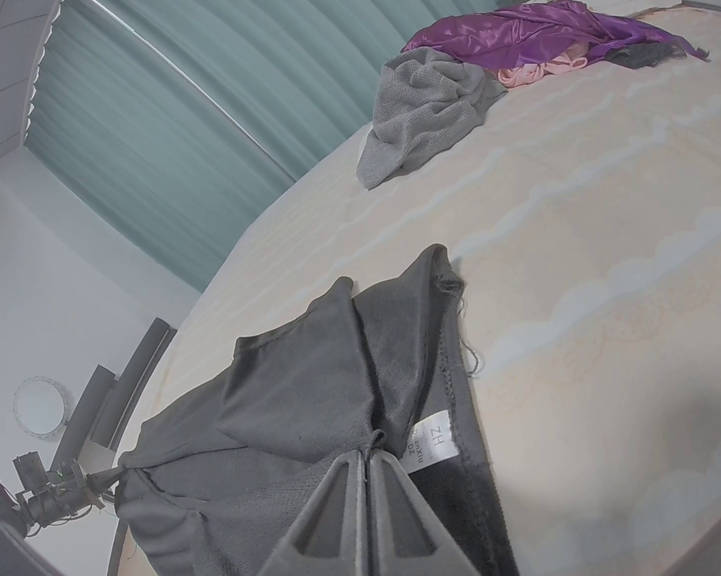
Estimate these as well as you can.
**Question:** Tell me how far into the scene the surface at 434,259 sits, measured from the camera.
(A) 143mm
(B) 77mm
**Answer:** (A)

**Question:** Is the camera more than 600mm away from the surface at 204,403?
(A) Yes
(B) No
**Answer:** (B)

**Question:** farther from camera: the surface at 220,138 or the surface at 192,425?
(A) the surface at 220,138
(B) the surface at 192,425
**Answer:** (A)

**Question:** Say the depth of the surface at 465,92.
(A) 143mm
(B) 265mm
**Answer:** (B)

